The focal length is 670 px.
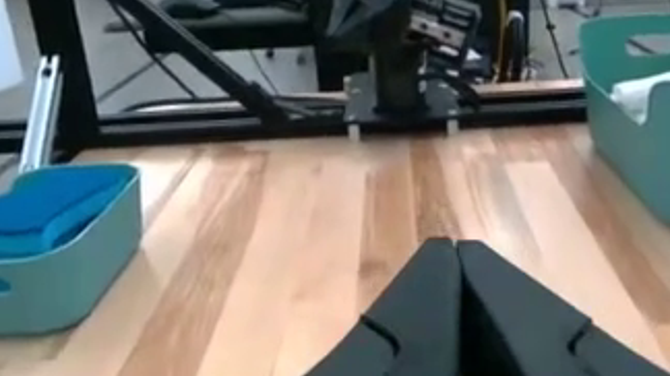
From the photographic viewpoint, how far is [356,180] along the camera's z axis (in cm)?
63.3

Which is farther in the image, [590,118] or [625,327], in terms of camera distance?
[590,118]

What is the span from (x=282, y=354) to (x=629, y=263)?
24.5 cm

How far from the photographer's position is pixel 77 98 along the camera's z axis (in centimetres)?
76.4

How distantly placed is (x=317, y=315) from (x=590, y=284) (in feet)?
0.60

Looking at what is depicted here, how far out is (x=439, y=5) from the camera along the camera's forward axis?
552 mm

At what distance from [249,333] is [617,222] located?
0.966 feet

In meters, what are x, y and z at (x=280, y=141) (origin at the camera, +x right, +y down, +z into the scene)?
(-0.059, -0.053, 0.757)

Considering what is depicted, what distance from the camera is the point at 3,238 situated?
43.0 cm

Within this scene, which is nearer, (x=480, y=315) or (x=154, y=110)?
(x=480, y=315)

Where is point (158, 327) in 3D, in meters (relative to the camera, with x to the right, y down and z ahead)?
(-0.111, 0.088, 0.444)

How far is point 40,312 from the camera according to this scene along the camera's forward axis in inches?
17.16

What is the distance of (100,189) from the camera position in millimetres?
497

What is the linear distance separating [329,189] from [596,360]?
559 mm

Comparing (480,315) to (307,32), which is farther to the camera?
(307,32)

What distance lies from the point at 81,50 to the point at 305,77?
554 mm

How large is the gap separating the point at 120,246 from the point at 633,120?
1.306 feet

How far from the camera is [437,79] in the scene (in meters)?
0.78

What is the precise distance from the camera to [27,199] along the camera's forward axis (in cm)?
48.2

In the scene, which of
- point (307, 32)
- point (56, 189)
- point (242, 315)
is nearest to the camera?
point (242, 315)

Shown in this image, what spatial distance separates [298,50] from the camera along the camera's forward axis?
1.23 metres

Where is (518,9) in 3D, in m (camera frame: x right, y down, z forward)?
(0.410, -0.399, 1.451)

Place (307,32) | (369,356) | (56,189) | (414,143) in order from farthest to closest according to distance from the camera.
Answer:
(307,32)
(414,143)
(56,189)
(369,356)
